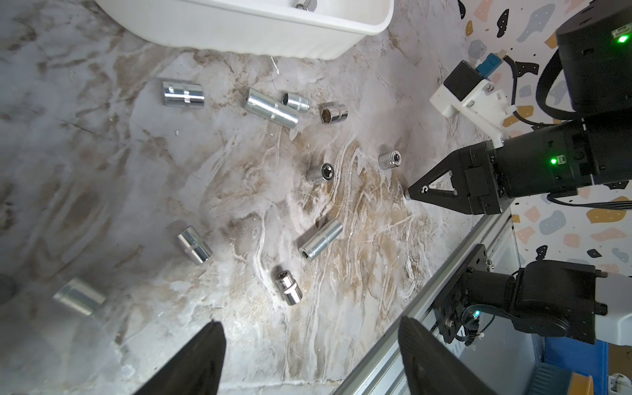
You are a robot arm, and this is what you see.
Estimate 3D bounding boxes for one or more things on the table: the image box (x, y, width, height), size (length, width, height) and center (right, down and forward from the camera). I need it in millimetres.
long silver socket: [162, 81, 43, 27], [24, 14, 16], [-95, -67, 160] mm
long silver socket: [244, 88, 54, 41], [46, 14, 17], [-41, -69, 198] mm
long silver socket: [305, 163, 30, 22], [17, 16, 25], [3, -20, 219] mm
long silver socket: [321, 102, 27, 22], [25, 25, 16], [17, -85, 241] mm

